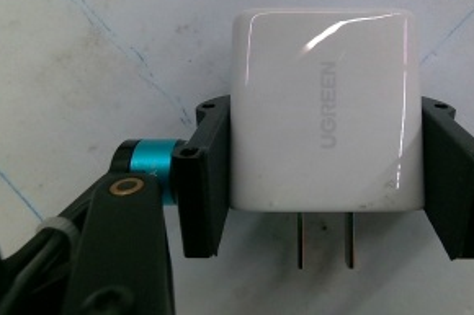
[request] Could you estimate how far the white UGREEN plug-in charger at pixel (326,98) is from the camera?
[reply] 80mm
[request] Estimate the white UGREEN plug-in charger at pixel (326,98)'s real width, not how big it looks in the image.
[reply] 43mm
